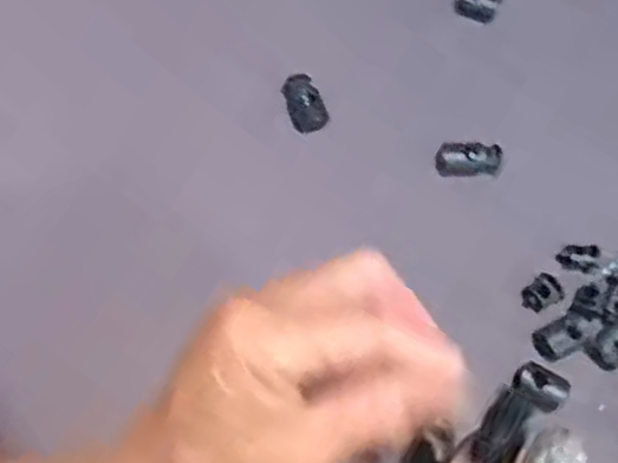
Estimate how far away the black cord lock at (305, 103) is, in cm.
37.3
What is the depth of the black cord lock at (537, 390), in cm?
31.9
